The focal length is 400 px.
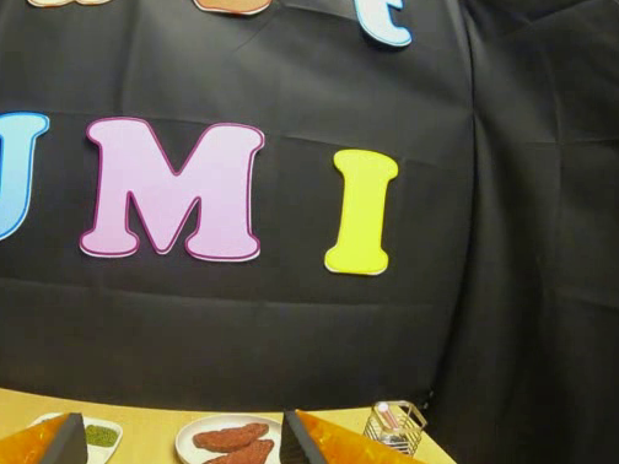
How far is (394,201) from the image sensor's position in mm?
903

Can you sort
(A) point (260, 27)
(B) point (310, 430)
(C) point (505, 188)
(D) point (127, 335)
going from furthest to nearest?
1. (C) point (505, 188)
2. (A) point (260, 27)
3. (D) point (127, 335)
4. (B) point (310, 430)

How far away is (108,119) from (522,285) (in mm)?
1005

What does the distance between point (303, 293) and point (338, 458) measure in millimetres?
722

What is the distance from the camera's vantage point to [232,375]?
0.770 m

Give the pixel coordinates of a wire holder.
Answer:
(394, 427)

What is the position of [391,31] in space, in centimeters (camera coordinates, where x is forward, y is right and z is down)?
(93.7, 25.8, -60.0)

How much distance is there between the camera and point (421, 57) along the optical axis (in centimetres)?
96.0

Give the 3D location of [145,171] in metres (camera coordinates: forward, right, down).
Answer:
(0.718, -0.308, -0.139)

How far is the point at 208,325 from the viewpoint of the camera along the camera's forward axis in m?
0.755

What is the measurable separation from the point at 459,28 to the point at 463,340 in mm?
1002

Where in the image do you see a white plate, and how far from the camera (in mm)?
(231,451), 532 mm

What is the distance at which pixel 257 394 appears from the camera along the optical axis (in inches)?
31.00

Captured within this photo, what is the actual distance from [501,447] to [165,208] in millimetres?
1018

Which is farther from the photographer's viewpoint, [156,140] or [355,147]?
[355,147]

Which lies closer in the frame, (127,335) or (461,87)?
(127,335)

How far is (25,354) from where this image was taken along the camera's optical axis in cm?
62.4

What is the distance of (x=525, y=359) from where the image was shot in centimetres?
81.7

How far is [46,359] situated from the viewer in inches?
25.18
